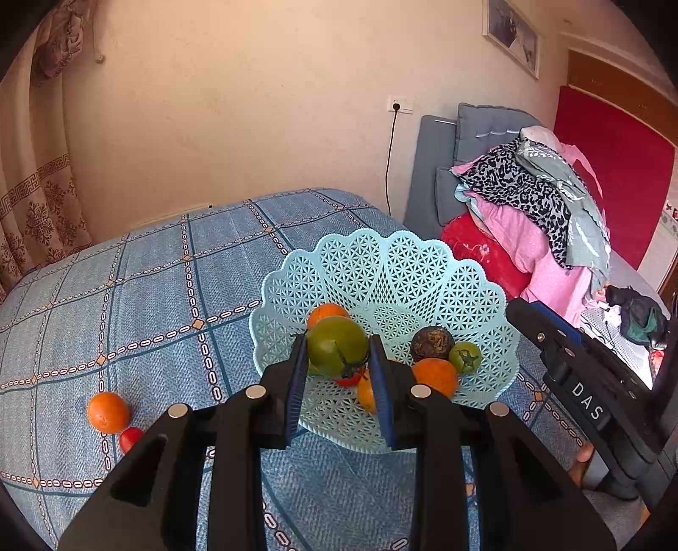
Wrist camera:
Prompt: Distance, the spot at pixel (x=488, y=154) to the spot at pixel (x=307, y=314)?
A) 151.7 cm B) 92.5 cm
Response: A

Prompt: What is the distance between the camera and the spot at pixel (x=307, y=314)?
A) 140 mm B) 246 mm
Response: B

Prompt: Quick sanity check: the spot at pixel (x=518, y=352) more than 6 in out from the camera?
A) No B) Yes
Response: B

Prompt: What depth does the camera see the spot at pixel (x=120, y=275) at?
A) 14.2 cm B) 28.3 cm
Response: B

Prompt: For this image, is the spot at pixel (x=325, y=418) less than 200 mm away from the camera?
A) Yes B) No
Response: A

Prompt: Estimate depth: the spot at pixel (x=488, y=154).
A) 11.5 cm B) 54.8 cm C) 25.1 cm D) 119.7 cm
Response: D

